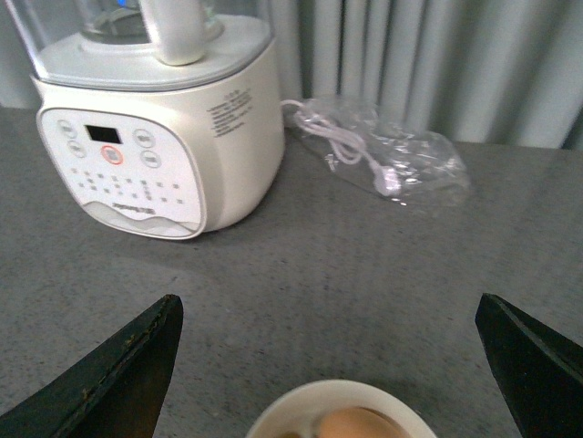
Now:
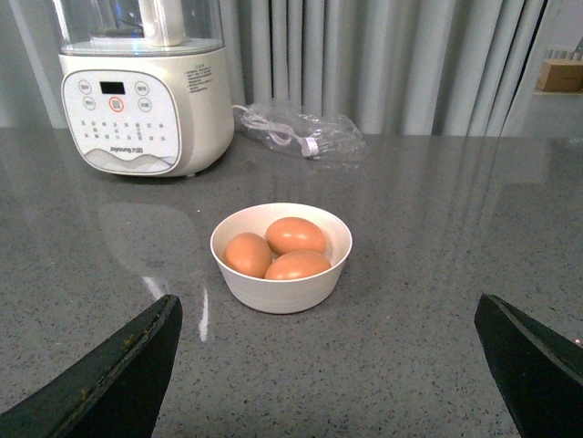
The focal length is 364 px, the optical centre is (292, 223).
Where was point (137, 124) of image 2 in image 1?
[143, 181]
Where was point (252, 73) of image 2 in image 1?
[313, 55]
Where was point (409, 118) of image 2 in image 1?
[532, 122]
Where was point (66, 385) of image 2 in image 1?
on the gripper
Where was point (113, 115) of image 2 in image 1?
[110, 167]
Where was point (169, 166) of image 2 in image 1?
[191, 232]
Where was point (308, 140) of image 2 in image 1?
[386, 173]
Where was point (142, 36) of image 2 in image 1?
[147, 40]
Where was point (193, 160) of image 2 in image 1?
[224, 219]
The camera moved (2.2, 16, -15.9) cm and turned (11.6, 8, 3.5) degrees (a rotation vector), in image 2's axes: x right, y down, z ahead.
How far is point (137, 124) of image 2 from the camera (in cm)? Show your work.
Same point in image 1: (143, 181)
Lens distortion: small
With the camera's turn undone = (143, 181) rotated by (-11.6, -8, -3.5) degrees = (79, 266)
Shift in y = 266 - 124 = 142 px
Pixels from centre = 266 - 223 = 43 px
Depth = (focal length * move down - pixels from centre * move ahead) / shift = (364 * 16 - 43 * (-15.9)) / 142 = (5824 - (-683.7)) / 142 = 6507.7 / 142 = 45.8 cm
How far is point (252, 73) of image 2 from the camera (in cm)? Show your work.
Same point in image 1: (313, 55)
Lens distortion: small
With the camera's turn undone = (313, 55) rotated by (-11.6, -8, -3.5) degrees = (255, 138)
Shift in y = 138 - 73 = 65 px
Pixels from centre = 138 - 223 = -85 px
Depth = (focal length * move down - pixels from centre * move ahead) / shift = (364 * 16 - (-85) * (-15.9)) / 65 = (5824 - 1351.5) / 65 = 4472.5 / 65 = 68.8 cm
